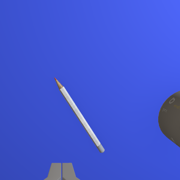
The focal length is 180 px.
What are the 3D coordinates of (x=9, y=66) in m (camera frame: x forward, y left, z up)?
(0.210, 0.100, 0.029)

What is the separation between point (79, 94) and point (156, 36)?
0.119m

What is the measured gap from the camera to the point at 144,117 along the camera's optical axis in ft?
0.823

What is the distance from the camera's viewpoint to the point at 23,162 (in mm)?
237

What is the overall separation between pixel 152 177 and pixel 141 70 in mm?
159

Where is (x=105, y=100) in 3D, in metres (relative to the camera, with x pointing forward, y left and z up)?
(0.238, -0.020, -0.014)

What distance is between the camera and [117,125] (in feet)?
0.811

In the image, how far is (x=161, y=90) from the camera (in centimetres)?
24.6

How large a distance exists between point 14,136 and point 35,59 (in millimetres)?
110

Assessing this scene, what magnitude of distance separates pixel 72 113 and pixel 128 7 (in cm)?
14.8

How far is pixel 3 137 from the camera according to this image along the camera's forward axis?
0.226 meters

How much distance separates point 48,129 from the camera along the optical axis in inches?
9.19

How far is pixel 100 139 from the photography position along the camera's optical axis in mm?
248

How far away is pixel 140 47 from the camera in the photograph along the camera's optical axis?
9.10 inches
